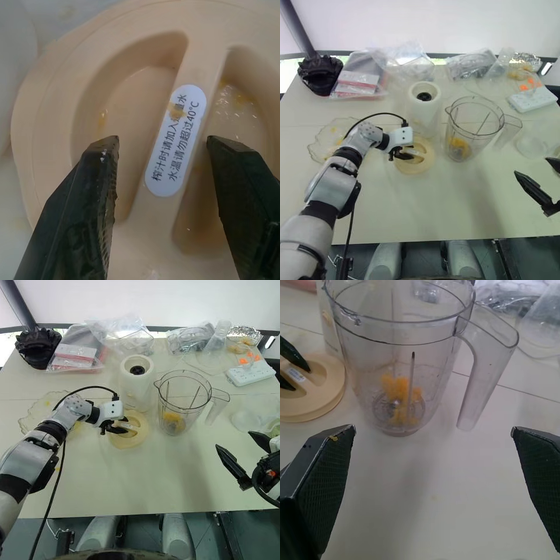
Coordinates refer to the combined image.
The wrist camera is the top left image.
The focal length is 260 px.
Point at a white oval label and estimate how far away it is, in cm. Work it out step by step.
Position in the image: (176, 140)
Endpoints: (158, 195), (193, 85)
Apparent size = √((193 - 158)² + (195 - 85)²) = 115 px
Physical size ≈ 4.0 cm
Distance = focal length · physical size / apparent size = 260 · 4.0 / 115 = 9.0 cm
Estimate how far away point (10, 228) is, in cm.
11.3
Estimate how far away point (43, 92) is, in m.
0.10
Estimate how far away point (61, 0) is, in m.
0.14
